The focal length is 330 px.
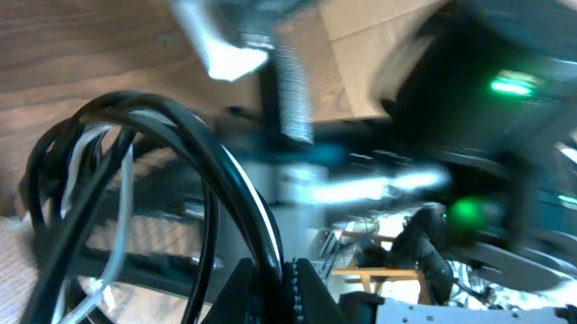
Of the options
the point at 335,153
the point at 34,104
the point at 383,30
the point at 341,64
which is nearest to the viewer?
the point at 335,153

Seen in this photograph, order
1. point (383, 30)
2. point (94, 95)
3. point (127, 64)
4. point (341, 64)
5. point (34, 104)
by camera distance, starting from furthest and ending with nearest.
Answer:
1. point (341, 64)
2. point (383, 30)
3. point (127, 64)
4. point (94, 95)
5. point (34, 104)

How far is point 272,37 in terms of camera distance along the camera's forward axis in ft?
0.419

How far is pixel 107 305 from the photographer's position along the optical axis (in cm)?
31.1

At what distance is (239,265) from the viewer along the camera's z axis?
0.087 meters

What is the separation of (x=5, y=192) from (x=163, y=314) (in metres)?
0.199

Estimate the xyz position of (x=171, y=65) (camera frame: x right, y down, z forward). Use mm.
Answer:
(-149, -123, 416)

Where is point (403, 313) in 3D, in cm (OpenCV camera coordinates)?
(14.6, 19.3, 42.5)

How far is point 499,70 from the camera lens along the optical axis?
0.389 feet

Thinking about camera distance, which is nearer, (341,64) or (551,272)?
(551,272)

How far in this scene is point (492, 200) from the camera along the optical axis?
16.7 centimetres

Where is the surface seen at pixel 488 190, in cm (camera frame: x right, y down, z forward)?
(9.9, 1.4, 16.7)

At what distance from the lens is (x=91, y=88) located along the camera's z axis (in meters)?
0.325

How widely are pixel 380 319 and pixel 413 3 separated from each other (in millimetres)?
666

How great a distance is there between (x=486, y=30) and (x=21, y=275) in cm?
34.7

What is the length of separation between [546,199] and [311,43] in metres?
0.680

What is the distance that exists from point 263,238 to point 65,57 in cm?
32.7

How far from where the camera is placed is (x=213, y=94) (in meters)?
0.473

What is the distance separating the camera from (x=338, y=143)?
16.0cm

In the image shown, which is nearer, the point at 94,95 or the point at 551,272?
the point at 551,272

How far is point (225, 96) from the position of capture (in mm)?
496

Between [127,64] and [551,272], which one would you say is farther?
[127,64]

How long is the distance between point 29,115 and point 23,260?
0.122m
